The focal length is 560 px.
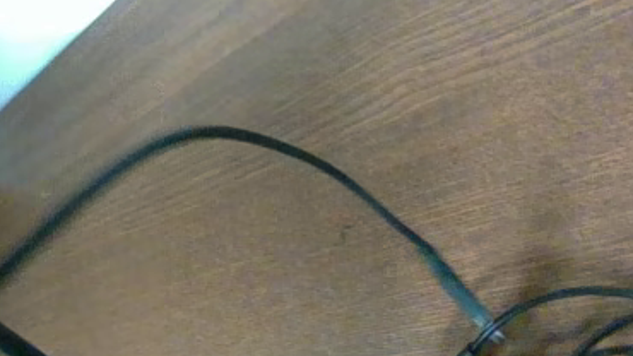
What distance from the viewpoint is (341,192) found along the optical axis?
32.6 cm

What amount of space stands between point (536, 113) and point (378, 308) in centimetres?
12.2

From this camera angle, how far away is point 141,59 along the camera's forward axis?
0.501 metres

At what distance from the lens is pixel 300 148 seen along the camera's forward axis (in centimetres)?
35.4

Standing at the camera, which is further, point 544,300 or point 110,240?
point 110,240

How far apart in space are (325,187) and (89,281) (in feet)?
0.898

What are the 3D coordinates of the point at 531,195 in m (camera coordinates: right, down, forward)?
(0.096, 0.008, 0.258)

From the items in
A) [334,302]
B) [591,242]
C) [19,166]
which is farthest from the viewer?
[19,166]

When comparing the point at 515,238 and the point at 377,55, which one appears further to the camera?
the point at 377,55

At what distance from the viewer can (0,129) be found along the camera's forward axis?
27.53 inches

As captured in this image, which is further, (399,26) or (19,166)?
(19,166)

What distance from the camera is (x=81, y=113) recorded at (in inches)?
21.95

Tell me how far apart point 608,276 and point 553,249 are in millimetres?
24

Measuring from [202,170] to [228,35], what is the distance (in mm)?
105

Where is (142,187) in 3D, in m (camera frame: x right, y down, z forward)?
(-0.147, 0.008, 0.458)

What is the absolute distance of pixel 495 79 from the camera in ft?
0.923

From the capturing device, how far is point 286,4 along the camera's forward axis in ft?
1.281

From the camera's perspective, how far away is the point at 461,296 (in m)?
0.268

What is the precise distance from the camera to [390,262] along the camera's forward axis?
29.5cm

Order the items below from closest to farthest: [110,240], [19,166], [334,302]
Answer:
[334,302] → [110,240] → [19,166]

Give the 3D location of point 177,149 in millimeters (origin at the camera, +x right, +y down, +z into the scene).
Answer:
(-112, -22, 438)

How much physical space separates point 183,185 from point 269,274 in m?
0.118

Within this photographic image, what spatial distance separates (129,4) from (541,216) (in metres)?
0.440
